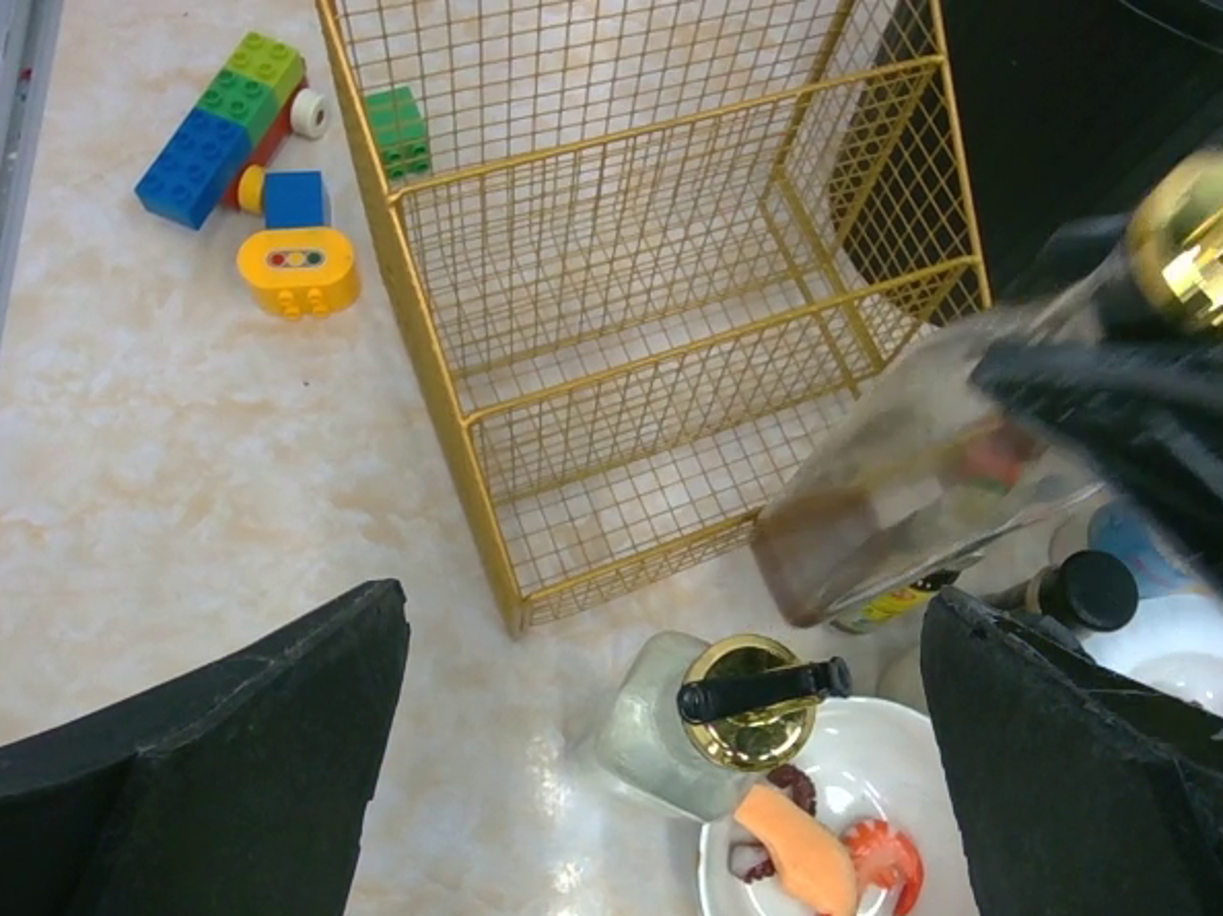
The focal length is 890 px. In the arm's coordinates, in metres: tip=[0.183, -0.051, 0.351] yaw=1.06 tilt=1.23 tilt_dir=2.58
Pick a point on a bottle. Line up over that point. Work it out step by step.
Bottle: pixel (709, 721)
Where the gripper would land: (559, 754)
Error right in the image ≈ 0.023 m
Error up in the image ≈ -0.010 m, after correcting for the viewing angle (in raw pixels, the point is above the landing spot)
Image right, in the arm's axes = (cos(yaw), sin(yaw)) = (cos(1.06), sin(1.06)) = (0.489, 0.872)
Image up, in the arm's axes = (-sin(yaw), cos(yaw)) = (-0.872, 0.489)
Move = error right · image right + error up · image up = 0.023 · (0.489, 0.872) + (-0.010) · (-0.872, 0.489) = (0.020, 0.015) m
Goal = tip + move = (0.183, -0.051) + (0.020, 0.015) = (0.203, -0.036) m
Distance to move = √(0.020² + 0.015²) = 0.025 m
Lined up to begin with (within 0.02 m)? 0.025 ≥ 0.02, so no
